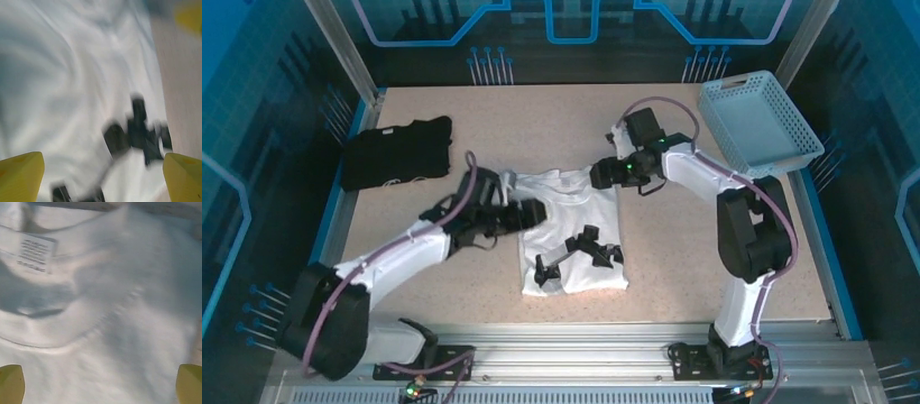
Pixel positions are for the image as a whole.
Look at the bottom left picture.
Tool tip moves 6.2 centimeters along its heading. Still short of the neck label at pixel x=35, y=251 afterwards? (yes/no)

Yes

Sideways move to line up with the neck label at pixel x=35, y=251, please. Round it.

Left: 5 centimeters

